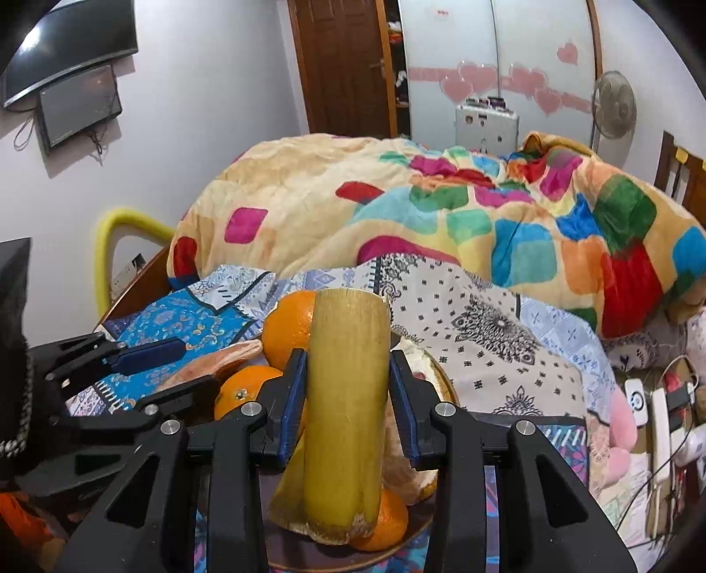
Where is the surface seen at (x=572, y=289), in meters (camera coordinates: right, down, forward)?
(0.336, -0.004, 0.299)

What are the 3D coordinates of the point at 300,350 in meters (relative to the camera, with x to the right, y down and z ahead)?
(-0.019, 0.025, 0.114)

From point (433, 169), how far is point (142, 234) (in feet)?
4.220

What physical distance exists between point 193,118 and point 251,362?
165.5 cm

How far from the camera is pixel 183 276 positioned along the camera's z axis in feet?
1.943

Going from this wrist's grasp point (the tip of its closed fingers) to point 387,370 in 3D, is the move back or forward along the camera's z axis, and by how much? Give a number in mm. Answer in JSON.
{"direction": "back", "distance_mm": 22}

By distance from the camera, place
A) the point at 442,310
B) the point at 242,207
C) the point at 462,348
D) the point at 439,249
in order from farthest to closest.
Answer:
the point at 242,207
the point at 439,249
the point at 442,310
the point at 462,348

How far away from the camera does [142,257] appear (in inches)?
42.18

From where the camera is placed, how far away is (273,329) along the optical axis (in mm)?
182

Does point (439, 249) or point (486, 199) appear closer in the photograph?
point (439, 249)

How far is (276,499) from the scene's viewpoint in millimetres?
110

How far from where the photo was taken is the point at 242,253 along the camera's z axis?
469 mm

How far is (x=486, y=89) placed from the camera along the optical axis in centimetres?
120.3

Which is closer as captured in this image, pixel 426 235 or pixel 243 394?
pixel 243 394

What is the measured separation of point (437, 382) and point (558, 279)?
1.031 ft

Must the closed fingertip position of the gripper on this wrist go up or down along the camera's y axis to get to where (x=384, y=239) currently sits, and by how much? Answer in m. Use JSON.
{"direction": "up", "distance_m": 0.106}

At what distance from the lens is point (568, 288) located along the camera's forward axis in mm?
302

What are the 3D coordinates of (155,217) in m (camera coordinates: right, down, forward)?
(-0.956, -0.381, 1.102)

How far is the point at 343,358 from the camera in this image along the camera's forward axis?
0.101 meters

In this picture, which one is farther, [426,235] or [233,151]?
[233,151]

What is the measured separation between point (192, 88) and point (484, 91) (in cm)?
178.9

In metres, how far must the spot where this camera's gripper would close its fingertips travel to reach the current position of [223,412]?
0.084

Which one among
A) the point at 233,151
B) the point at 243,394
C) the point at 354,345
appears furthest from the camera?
the point at 233,151

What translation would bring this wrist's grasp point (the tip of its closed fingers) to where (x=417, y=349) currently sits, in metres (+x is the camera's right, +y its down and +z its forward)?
(0.050, 0.004, 0.057)

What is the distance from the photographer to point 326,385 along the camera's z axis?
99mm

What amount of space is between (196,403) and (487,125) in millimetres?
1611

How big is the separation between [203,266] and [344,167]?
16.36 inches
